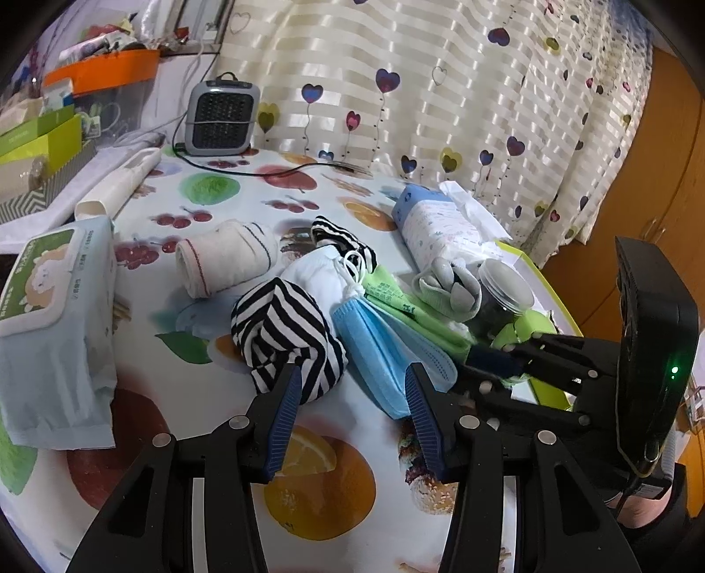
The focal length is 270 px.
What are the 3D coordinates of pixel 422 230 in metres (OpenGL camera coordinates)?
(0.078, 0.076, -0.288)

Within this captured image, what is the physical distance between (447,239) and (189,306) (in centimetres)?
23.8

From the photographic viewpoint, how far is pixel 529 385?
0.233 m

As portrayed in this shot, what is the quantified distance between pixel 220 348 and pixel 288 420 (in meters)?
0.097

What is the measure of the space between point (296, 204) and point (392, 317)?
0.726ft

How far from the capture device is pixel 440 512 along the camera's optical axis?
0.128m

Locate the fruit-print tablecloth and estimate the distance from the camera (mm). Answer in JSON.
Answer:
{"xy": [317, 485], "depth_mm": 125}

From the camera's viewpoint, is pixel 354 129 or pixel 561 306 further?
pixel 354 129

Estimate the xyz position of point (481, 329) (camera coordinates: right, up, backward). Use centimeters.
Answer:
(13.2, -3.1, -25.3)

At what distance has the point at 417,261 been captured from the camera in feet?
0.987

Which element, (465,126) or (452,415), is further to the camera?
(465,126)

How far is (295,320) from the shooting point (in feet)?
0.495

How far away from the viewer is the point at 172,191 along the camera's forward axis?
267 millimetres

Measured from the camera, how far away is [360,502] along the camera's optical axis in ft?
0.407

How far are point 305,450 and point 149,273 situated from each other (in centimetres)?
18.3

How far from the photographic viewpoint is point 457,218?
0.941 ft

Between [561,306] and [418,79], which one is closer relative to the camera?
[561,306]

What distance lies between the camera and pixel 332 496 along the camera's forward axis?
12.2 centimetres
